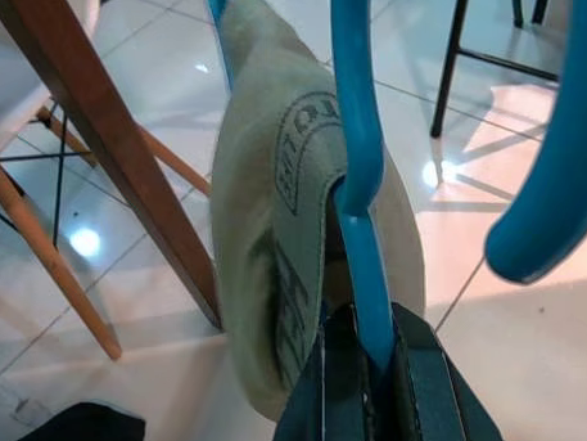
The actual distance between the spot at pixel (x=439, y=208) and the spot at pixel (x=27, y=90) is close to 622 mm.
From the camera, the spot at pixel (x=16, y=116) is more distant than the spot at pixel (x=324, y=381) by 519 mm.
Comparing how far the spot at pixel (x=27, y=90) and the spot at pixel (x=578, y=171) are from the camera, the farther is the spot at pixel (x=27, y=90).
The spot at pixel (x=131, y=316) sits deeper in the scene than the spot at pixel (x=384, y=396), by 828 mm.
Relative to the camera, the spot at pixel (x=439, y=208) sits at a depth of 873 mm.
